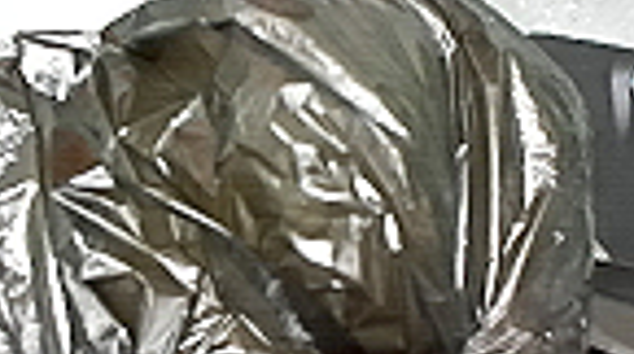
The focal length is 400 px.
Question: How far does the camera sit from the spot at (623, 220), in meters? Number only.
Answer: 0.508

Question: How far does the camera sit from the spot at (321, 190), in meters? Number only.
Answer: 0.123

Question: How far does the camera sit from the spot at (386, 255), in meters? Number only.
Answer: 0.119

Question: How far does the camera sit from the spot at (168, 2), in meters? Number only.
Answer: 0.154

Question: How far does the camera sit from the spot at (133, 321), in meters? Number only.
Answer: 0.129

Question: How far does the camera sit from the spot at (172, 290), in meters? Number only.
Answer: 0.130

